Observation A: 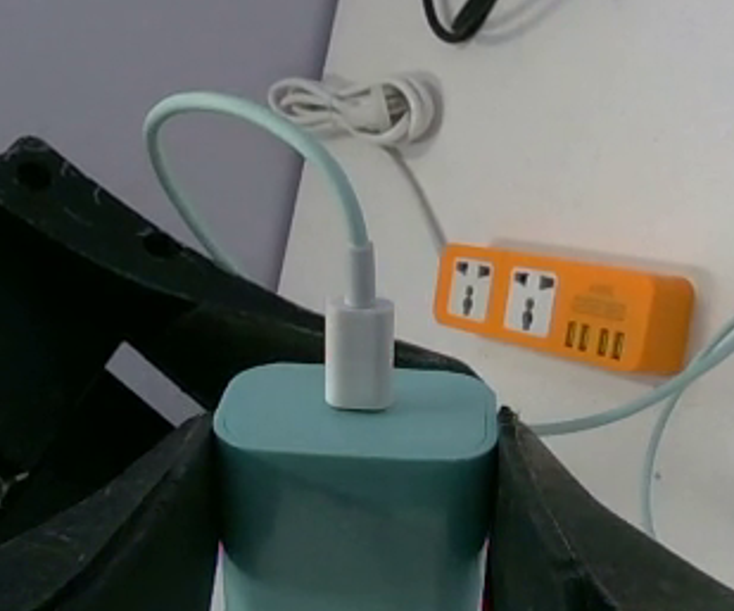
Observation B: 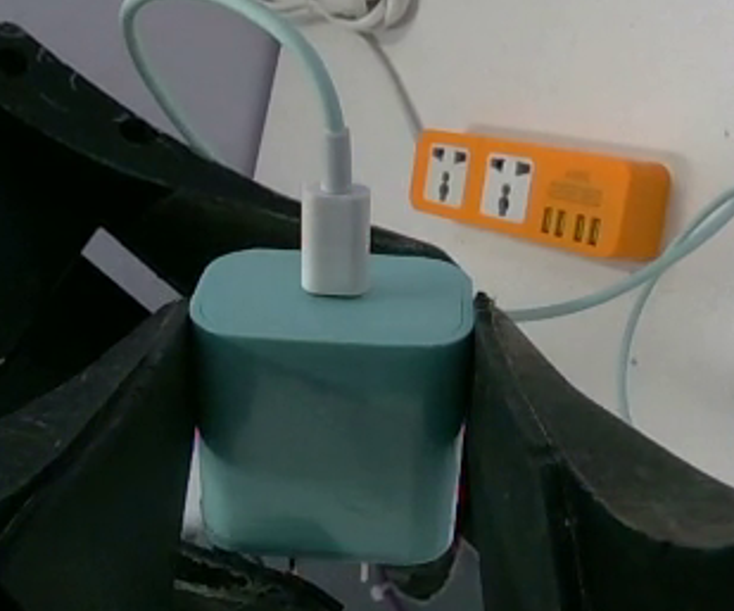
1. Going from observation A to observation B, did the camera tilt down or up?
Down.
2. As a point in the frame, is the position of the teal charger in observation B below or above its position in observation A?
Above.
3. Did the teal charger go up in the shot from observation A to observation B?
Yes.
